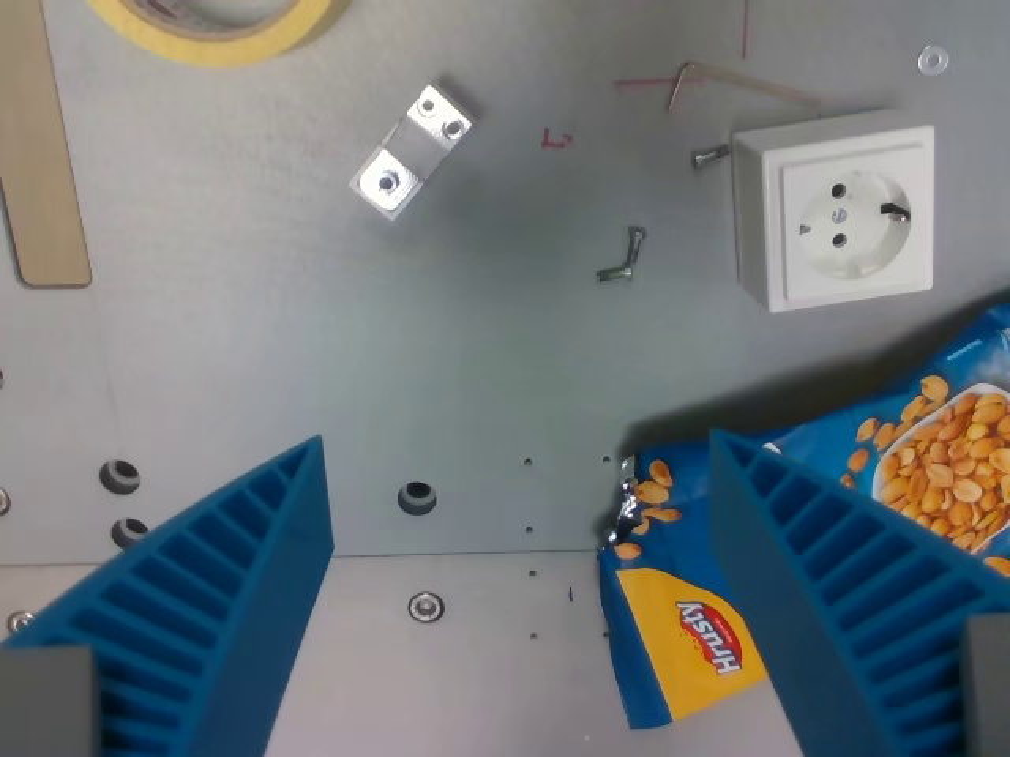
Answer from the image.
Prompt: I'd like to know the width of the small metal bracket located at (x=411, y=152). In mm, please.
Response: About 21 mm.

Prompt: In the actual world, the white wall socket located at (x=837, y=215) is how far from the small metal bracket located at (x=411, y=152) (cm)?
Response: About 16.2 cm.

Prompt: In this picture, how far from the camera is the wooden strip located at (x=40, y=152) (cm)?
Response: About 38.0 cm.

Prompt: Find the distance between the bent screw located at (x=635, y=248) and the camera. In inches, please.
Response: About 15.4 in.

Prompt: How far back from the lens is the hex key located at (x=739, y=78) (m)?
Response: About 0.370 m.

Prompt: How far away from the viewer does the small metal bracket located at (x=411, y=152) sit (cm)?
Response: About 35.7 cm.

